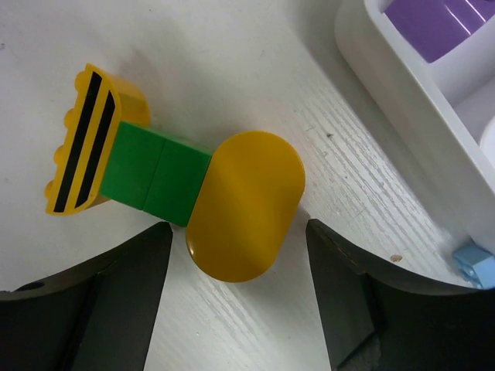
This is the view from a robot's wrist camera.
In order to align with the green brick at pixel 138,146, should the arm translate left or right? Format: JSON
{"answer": "left"}
